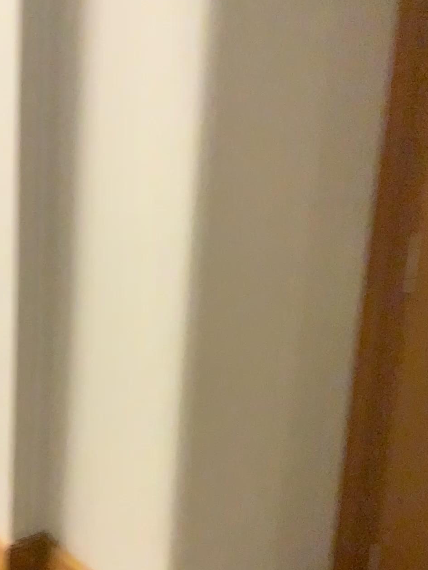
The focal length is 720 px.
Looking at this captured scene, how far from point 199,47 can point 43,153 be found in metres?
0.68

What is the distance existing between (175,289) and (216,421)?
1.29ft

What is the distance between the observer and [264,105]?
184cm

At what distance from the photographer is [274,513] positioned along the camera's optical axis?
212 cm

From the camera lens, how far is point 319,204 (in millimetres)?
1998

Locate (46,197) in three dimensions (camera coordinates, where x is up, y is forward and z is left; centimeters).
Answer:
(26, 218, 50)

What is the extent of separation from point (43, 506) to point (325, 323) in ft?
3.58

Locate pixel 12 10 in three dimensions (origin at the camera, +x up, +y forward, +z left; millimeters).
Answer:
(771, 2051, 566)

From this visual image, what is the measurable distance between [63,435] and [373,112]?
1.31 m

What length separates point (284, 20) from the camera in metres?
1.83

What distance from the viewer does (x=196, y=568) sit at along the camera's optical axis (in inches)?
78.4

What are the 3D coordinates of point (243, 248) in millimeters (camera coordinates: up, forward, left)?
(95, 1886, -78)

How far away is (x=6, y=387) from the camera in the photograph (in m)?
2.20

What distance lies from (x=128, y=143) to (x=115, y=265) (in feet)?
1.06

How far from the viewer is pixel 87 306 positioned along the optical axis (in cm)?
204

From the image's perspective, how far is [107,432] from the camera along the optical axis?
2.01m

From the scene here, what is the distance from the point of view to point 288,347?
6.67ft

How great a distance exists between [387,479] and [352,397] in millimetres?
253
